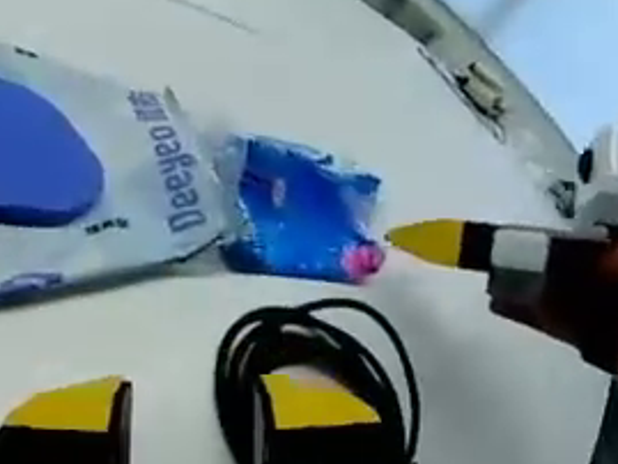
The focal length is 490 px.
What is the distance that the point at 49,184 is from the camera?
16.2cm

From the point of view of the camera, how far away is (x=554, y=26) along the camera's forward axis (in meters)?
2.17

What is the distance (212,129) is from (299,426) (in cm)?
23.3

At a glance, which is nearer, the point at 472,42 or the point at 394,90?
the point at 394,90

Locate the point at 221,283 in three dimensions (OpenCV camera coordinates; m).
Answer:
(-0.039, 0.024, 0.217)

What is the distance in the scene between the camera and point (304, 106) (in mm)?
423

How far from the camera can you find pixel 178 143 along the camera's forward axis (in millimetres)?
216

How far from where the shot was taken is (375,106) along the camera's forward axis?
59.0cm

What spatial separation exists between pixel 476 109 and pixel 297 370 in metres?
1.43

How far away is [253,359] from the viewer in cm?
19.4

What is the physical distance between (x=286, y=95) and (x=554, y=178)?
1.49m

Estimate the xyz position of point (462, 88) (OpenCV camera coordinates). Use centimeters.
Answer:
(53.6, -45.7, 153.4)

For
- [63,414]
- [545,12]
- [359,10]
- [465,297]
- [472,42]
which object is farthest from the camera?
[472,42]

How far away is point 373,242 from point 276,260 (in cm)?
8.9

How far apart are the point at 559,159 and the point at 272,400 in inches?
97.60

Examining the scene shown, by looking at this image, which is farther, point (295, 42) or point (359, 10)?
point (359, 10)

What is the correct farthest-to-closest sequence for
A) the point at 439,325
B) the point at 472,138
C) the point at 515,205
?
1. the point at 472,138
2. the point at 515,205
3. the point at 439,325

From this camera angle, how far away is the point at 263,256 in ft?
0.78

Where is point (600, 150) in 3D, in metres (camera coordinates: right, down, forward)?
(0.178, -0.040, 0.250)

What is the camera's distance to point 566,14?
6.944 feet

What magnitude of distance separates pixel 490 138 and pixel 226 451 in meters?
1.21

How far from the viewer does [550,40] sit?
219.3 cm

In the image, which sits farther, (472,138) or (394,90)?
(472,138)
